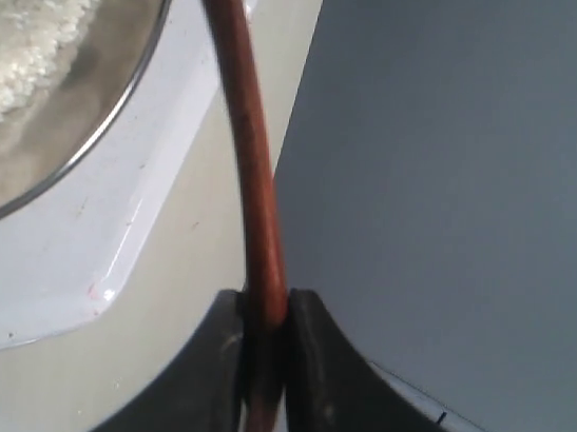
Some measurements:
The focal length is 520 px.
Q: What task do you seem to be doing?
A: I seem to be holding a reddish-brown stick-like utensil near a metal bowl of white, grainy food.
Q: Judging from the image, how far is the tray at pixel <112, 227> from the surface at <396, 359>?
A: 33.2 inches.
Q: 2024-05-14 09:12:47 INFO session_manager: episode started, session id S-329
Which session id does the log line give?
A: The log line gives the session id S-329.
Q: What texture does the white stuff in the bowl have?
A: Grainy and lumpy.
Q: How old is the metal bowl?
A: Can't tell from the photo.
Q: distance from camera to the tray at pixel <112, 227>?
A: 12.6 inches.
